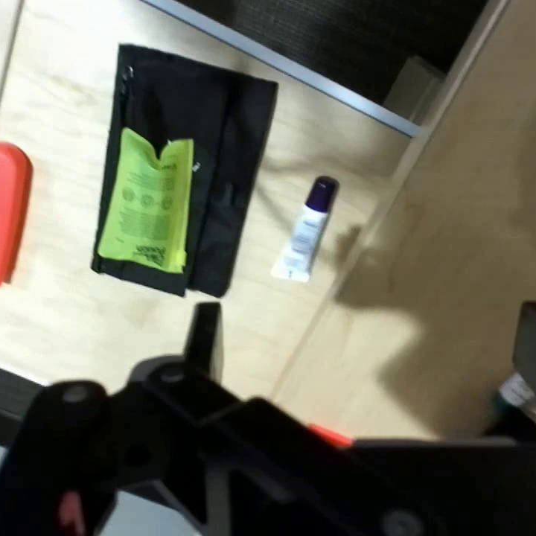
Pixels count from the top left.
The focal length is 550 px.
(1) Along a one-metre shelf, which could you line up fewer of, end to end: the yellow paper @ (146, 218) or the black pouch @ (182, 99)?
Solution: The black pouch.
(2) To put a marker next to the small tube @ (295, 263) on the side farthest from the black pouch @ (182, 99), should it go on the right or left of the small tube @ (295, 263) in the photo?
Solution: Right.
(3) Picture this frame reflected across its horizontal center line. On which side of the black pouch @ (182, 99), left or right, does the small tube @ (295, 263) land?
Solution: Right.
